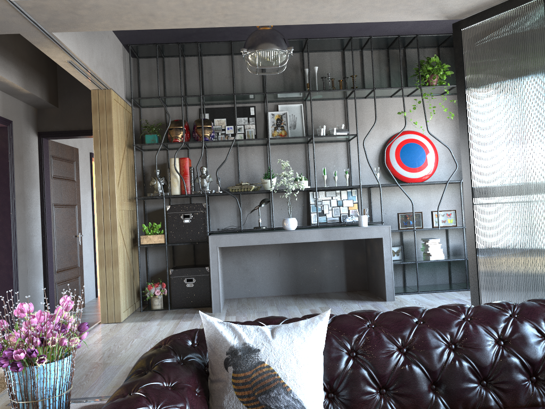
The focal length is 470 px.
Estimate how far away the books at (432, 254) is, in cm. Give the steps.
Edge pixels: (423, 254), (443, 253)
Real size ≈ 26.2 cm
Size in pixels = √((443 − 423)² + (254 − 253)²) = 20 px
Depth = focal length × real size ÷ size in pixels = 470 × 26.2 ÷ 20 = 615.7 cm
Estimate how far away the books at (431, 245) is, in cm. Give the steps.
Edge pixels: (422, 245), (441, 244)
Real size ≈ 24.6 cm
Size in pixels = √((441 − 422)² + (245 − 244)²) = 19 px
Depth = focal length × real size ÷ size in pixels = 470 × 24.6 ÷ 19 = 608.5 cm
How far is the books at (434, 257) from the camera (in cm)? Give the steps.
Edge pixels: (423, 257), (444, 257)
Real size ≈ 27.8 cm
Size in pixels = 444 − 423 = 21 px
Depth = focal length × real size ÷ size in pixels = 470 × 27.8 ÷ 21 = 622.2 cm
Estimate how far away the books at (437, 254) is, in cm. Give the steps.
Edge pixels: (422, 254), (444, 254)
Real size ≈ 27.3 cm
Size in pixels = 444 − 422 = 22 px
Depth = focal length × real size ÷ size in pixels = 470 × 27.3 ÷ 22 = 583.2 cm
